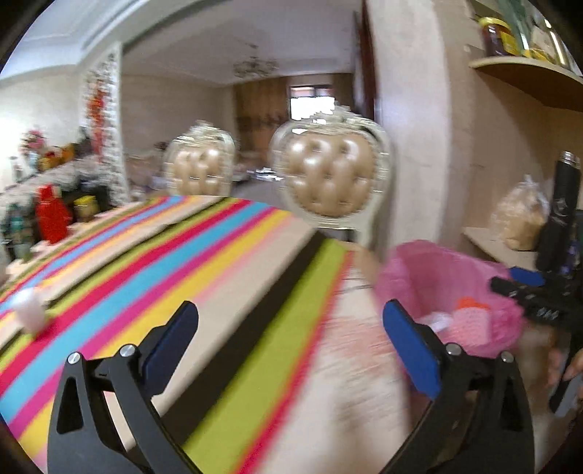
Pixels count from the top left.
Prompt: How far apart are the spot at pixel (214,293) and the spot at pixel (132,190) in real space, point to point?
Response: The direct distance between the spot at pixel (214,293) and the spot at pixel (132,190) works out to 2625 mm.

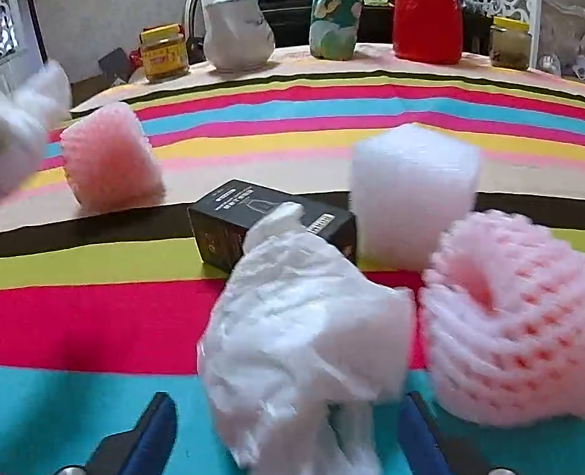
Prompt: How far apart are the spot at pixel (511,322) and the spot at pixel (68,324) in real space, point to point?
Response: The direct distance between the spot at pixel (511,322) and the spot at pixel (68,324) works out to 222 mm.

